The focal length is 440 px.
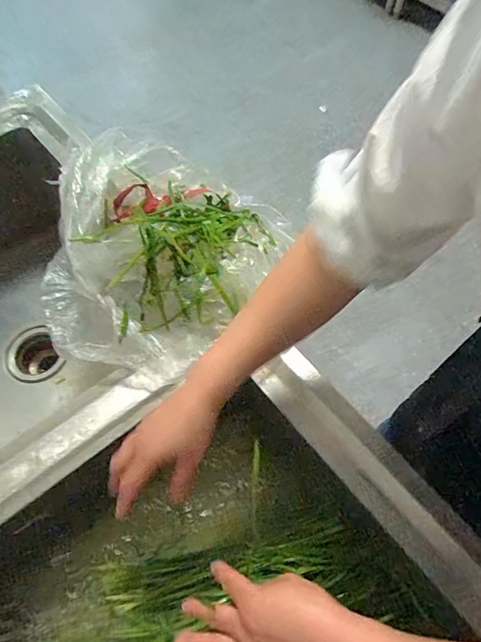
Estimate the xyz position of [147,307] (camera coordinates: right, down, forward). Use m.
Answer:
(-0.118, -0.017, 0.551)

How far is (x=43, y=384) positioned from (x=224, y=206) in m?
0.471

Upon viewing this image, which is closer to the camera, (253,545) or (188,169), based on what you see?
(253,545)

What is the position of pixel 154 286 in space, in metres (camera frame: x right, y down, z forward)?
(-0.111, -0.045, 0.565)

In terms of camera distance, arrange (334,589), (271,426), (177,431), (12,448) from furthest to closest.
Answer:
(271,426), (334,589), (12,448), (177,431)

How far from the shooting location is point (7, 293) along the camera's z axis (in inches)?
34.19

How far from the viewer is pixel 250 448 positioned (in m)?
0.640

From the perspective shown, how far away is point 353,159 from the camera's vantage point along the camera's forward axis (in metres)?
0.399

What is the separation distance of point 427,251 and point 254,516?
41.1 cm

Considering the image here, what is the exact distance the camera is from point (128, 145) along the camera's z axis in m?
0.712

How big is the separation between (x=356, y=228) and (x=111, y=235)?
304 mm

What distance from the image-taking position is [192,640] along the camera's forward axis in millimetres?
425

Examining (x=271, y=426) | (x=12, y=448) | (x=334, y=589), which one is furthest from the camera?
(x=271, y=426)

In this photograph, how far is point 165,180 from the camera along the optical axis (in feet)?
2.214

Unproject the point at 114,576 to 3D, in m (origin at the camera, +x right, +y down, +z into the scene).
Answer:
(-0.161, 0.327, 0.552)

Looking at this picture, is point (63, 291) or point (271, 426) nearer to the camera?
point (63, 291)

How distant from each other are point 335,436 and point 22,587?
43.2cm

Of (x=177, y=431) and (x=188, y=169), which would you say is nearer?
(x=177, y=431)

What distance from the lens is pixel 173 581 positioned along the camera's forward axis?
1.791 ft

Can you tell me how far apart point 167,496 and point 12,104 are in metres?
0.715

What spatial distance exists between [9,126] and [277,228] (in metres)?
0.532

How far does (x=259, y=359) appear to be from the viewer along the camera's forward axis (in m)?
0.452

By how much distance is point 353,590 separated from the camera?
541 mm
